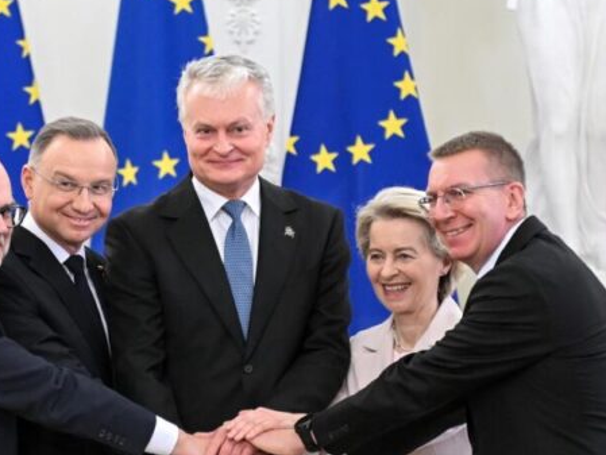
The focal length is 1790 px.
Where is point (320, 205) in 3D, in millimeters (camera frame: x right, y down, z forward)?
(29, -37, 3075)

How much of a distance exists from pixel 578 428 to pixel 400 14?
3341 millimetres

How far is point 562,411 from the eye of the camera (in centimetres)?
273

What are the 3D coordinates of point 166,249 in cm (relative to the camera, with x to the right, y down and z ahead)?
(-23, 4, 297)

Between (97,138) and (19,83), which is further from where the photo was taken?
(19,83)

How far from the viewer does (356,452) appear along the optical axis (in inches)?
113

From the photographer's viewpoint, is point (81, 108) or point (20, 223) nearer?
point (20, 223)

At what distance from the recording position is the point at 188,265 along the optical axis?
296cm

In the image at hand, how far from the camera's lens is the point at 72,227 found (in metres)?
2.89

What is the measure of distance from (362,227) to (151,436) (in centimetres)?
51

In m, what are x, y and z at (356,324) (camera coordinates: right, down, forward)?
(0.16, 0.30, 5.50)

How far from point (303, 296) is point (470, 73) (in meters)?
3.40

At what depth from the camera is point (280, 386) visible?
9.76 feet

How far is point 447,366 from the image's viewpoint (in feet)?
9.02

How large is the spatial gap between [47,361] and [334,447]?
0.48 m

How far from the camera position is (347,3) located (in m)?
5.54

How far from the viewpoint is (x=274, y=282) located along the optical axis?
298 centimetres

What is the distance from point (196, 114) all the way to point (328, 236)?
31 centimetres

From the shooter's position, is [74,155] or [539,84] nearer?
[74,155]

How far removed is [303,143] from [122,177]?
0.57 metres

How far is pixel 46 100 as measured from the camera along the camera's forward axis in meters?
6.18
